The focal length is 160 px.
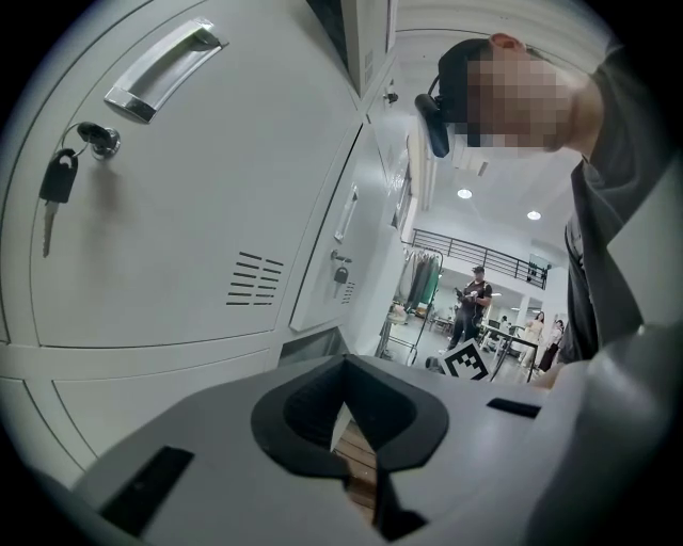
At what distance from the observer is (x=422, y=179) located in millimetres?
4468

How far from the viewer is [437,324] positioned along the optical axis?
4.235m

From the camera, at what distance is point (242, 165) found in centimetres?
12.2

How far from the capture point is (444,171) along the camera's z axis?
12.890ft

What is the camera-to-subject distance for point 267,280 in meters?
0.194

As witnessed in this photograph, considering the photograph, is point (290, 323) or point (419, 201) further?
point (419, 201)

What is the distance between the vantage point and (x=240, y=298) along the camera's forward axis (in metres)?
0.165

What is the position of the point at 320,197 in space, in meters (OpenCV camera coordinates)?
(-0.029, -0.116, 0.235)

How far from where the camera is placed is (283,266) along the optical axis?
0.211 meters

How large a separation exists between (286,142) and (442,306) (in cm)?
573.6

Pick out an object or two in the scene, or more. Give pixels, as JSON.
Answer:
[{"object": "key", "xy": [53, 181]}]

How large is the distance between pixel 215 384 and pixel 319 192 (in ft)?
0.993

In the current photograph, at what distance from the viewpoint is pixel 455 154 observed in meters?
3.241

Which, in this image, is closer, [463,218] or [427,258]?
[427,258]

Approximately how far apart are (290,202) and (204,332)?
178 millimetres

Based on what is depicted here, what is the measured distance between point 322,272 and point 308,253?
41mm

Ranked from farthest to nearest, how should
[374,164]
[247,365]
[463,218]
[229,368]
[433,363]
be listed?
[463,218]
[374,164]
[433,363]
[247,365]
[229,368]

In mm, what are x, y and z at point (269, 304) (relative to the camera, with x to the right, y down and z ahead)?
(-95, 43, 207)
